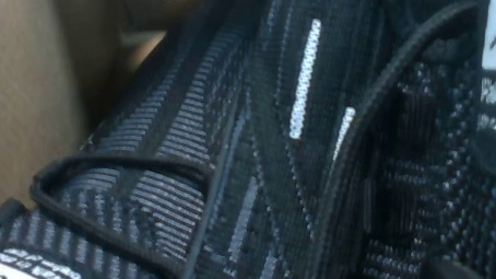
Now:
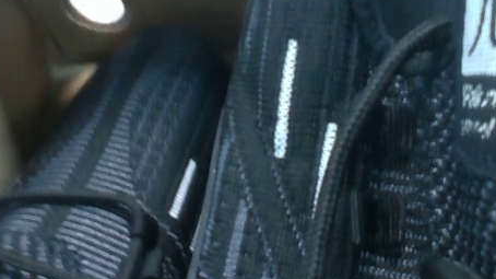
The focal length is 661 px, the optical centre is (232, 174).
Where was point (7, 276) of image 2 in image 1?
[82, 234]
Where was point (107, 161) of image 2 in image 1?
[181, 124]
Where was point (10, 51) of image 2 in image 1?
[81, 14]
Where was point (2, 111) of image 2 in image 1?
[72, 73]
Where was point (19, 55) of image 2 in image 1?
[89, 18]
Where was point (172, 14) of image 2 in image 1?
out of view
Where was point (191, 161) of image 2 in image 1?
hidden
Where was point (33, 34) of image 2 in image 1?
out of view
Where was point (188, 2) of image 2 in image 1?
out of view
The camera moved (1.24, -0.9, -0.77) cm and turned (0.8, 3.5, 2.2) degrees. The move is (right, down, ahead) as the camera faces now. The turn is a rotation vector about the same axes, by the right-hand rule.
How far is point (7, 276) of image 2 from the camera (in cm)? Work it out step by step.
In image 1: (82, 234)
Lens distortion: small
With the camera's turn undone = (82, 234) rotated by (-0.8, -3.5, -2.2) degrees = (41, 251)
Parallax in x = 41 − 7 = 34 px
Pixels from centre = 41 − 232 = -191 px
Depth = (focal length × move right − pixels from centre × move ahead) / parallax = (661 × 1.24 − (-191) × (-0.77)) / 34 = (819.64 − 147.07) / 34 = 672.57 / 34 = 19.8 cm
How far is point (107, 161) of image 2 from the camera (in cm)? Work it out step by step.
In image 1: (181, 124)
Lens distortion: small
With the camera's turn undone = (181, 124) rotated by (-0.8, -3.5, -2.2) degrees = (138, 136)
Parallax in x = 138 − 107 = 31 px
Pixels from centre = 138 − 232 = -94 px
Depth = (focal length × move right − pixels from centre × move ahead) / parallax = (661 × 1.24 − (-94) × (-0.77)) / 31 = (819.64 − 72.38) / 31 = 747.26 / 31 = 24.1 cm
